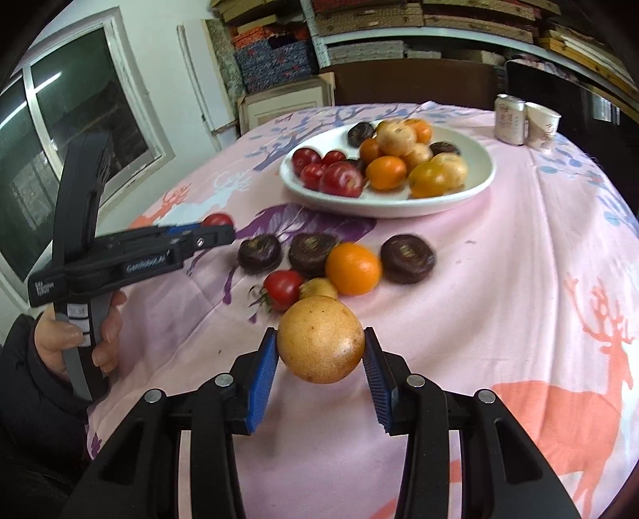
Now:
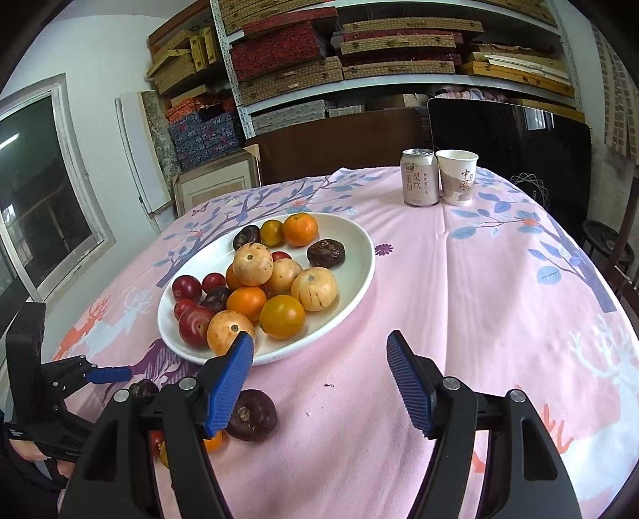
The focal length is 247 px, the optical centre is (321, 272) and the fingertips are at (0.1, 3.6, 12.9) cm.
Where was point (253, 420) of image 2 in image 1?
[419, 256]
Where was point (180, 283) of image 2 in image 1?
[302, 153]
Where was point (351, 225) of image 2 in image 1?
[465, 136]
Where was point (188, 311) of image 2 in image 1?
[331, 168]
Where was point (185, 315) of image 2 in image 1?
[330, 170]
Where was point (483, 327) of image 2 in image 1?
[572, 230]
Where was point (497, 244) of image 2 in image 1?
[574, 185]
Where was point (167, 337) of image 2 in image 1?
[301, 190]
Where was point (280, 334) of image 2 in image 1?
[428, 193]
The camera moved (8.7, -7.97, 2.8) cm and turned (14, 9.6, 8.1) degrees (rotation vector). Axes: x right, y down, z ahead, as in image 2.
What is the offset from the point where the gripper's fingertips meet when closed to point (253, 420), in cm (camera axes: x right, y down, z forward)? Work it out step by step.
Same point in image 1: (419, 256)
Lens distortion: too large to triangulate
Depth ≈ 14.1 cm
Right of the camera ≈ -4.6 cm
Down from the camera ≈ 10.1 cm
From the fingertips = (right, down, depth) − fingertips = (-4.6, 10.1, 14.1) − (0.1, 3.6, 12.9) = (-4.7, 6.5, 1.2) cm
Would the fingertips close on that exact spot? no
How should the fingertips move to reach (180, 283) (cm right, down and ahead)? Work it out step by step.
Same point in image 1: (302, 153)
Lens distortion: too large to triangulate
Depth ≈ 25.3 cm
Right of the camera ≈ -16.4 cm
Down from the camera ≈ 1.3 cm
From the fingertips = (right, down, depth) − fingertips = (-16.4, 1.3, 25.3) − (0.1, 3.6, 12.9) = (-16.5, -2.3, 12.4) cm
Would the fingertips close on that exact spot? no
